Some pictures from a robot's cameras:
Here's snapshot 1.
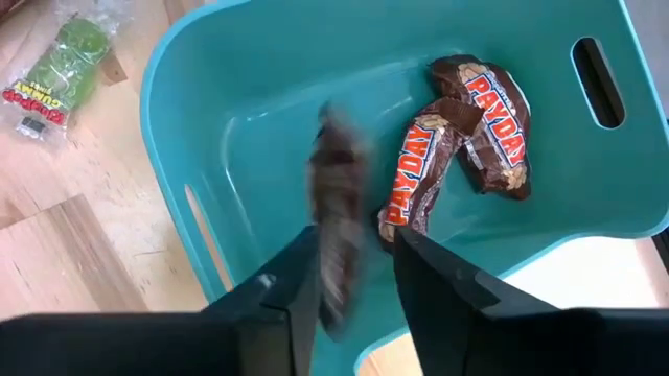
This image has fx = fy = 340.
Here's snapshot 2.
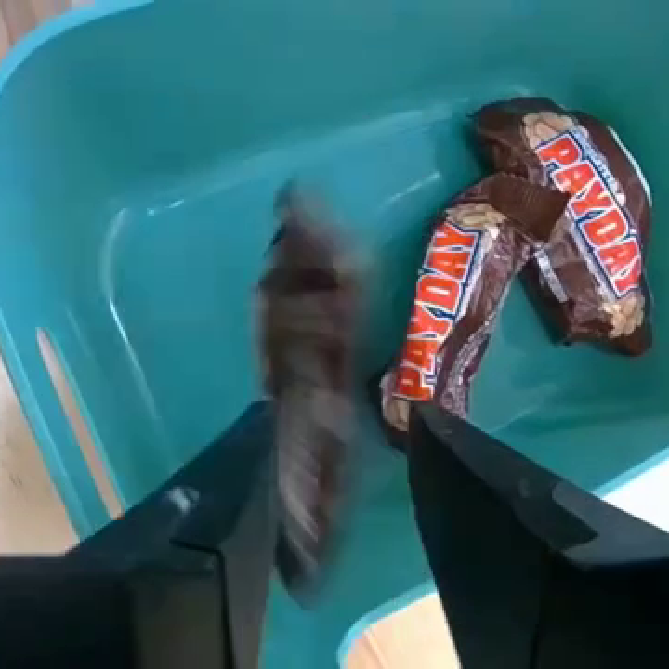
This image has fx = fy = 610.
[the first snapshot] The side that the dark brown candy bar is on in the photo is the right.
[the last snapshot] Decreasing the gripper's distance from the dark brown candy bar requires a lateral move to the right.
